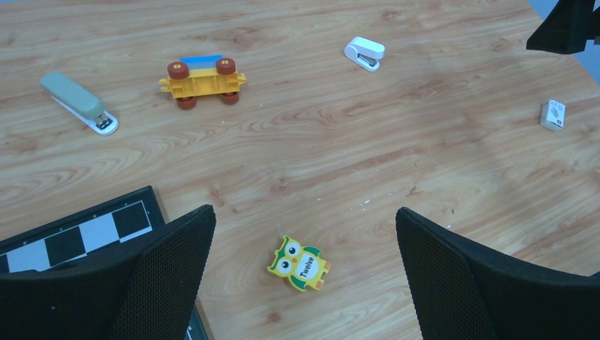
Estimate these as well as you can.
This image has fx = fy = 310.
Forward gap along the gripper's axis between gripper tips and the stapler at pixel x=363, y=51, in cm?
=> roughly 41.3 cm
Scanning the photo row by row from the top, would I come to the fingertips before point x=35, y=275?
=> yes
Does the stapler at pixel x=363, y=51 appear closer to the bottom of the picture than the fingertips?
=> no
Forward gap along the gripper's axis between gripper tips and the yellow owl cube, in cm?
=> roughly 7.2 cm
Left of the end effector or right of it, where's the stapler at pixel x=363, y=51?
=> right
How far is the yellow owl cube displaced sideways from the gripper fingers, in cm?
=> left: 0.9 cm
